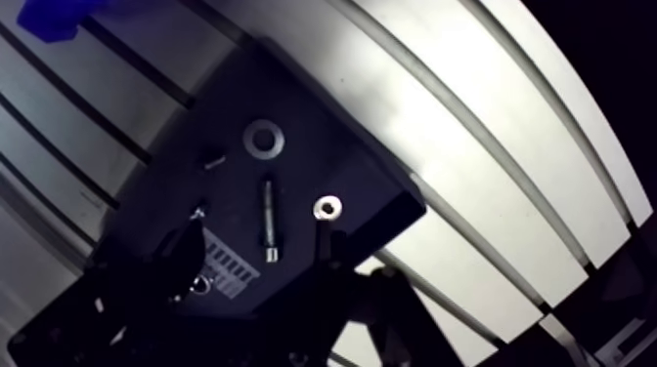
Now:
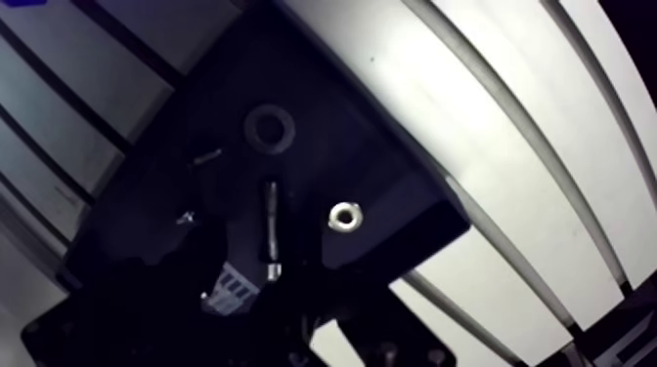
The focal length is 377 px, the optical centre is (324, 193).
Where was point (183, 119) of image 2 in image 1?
[194, 133]
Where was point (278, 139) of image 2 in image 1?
[270, 147]
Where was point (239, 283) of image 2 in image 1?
[242, 268]
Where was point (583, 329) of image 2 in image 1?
[552, 306]
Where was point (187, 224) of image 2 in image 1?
[198, 218]
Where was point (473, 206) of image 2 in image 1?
[435, 195]
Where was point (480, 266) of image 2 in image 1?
[446, 248]
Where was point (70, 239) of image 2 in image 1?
[96, 239]
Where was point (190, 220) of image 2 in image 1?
[202, 215]
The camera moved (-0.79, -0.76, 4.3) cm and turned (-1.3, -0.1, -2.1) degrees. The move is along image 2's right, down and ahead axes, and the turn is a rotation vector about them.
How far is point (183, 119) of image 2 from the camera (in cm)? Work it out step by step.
In image 1: (194, 133)
Lens distortion: too large to triangulate
Depth by eye ≈ 16.5 cm
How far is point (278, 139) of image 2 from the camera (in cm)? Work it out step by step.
In image 1: (270, 147)
Lens distortion: small
Without the rotation = (270, 147) rotated by (1.3, 0.1, 2.1) degrees = (272, 136)
Disparity in x = 272 - 278 = -6 px, too small to triangulate
Depth by eye ≈ 16.6 cm
